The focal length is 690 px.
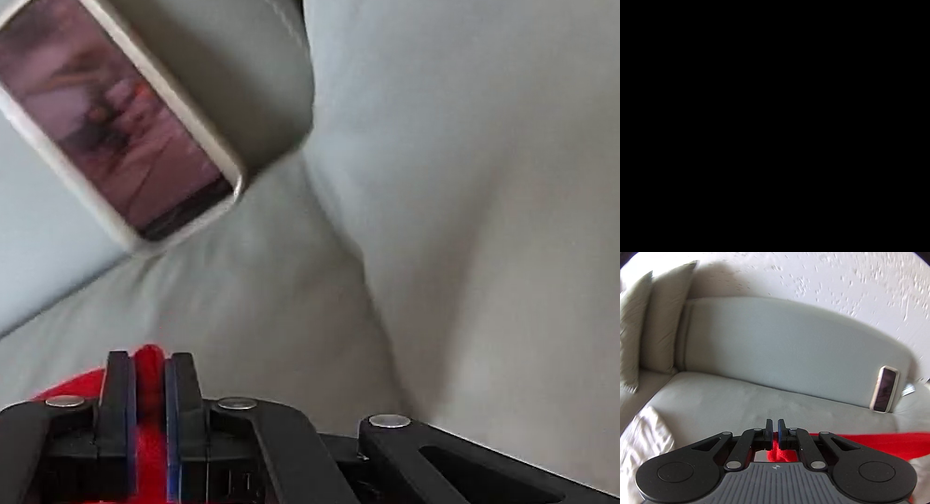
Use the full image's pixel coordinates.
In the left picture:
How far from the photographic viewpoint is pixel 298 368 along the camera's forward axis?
0.301 m

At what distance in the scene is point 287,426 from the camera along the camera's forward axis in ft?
0.310

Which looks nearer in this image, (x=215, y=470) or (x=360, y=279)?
(x=215, y=470)

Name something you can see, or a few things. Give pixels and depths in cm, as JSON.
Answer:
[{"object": "big cushion", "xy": [612, 142], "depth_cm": 19.7}, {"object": "phone", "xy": [113, 119], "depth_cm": 34.7}]

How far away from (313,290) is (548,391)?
13.8 centimetres

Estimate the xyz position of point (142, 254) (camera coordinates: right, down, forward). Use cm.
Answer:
(-9.5, 0.1, 38.9)

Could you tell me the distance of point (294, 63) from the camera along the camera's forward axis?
1.162ft

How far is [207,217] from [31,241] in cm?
11.4

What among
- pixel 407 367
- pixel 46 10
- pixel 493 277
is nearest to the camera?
pixel 493 277

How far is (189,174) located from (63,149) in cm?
7.0

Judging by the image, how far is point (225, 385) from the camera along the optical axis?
312 millimetres

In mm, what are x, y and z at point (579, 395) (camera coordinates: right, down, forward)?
(82, 42, 193)

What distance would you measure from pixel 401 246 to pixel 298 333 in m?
0.064

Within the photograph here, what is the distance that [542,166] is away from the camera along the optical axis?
0.218 m

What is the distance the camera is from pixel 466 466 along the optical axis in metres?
0.087

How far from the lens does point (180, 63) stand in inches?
13.57

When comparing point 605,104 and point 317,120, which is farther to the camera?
point 317,120

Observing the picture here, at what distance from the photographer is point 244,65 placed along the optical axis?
35.0cm
